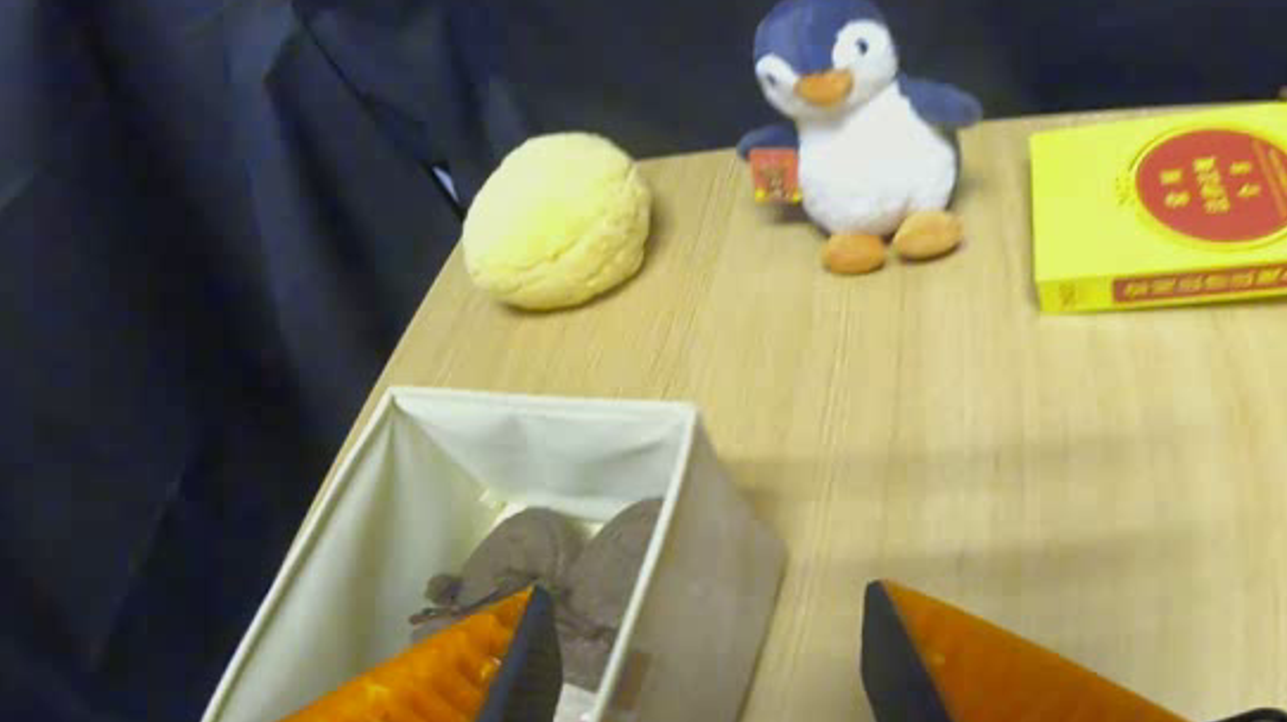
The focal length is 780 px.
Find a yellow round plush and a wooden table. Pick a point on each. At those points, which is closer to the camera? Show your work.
Yellow round plush: pixel (556, 222), depth ≈ 58.9 cm
Wooden table: pixel (1202, 516), depth ≈ 34.9 cm
Depths: 34.9 < 58.9
Closer to the camera: wooden table
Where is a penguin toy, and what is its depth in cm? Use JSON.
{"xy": [860, 131], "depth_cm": 52.8}
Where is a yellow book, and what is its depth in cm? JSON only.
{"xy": [1214, 214], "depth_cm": 43.3}
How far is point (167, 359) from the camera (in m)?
0.75
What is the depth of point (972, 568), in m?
0.39
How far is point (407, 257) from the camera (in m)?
1.02
